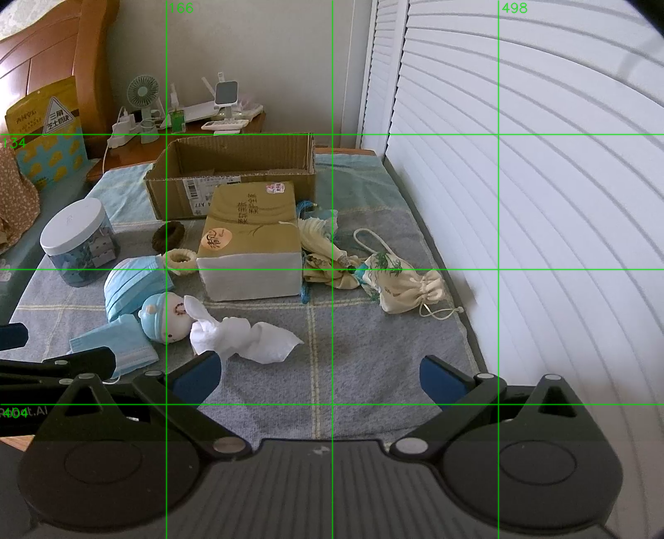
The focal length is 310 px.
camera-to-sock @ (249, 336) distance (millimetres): 241
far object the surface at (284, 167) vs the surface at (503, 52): surface at (284, 167)
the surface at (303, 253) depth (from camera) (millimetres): 304
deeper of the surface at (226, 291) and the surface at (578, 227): surface at (226, 291)
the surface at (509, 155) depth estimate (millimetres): 221
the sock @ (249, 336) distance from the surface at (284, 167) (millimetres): 330
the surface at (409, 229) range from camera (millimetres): 383
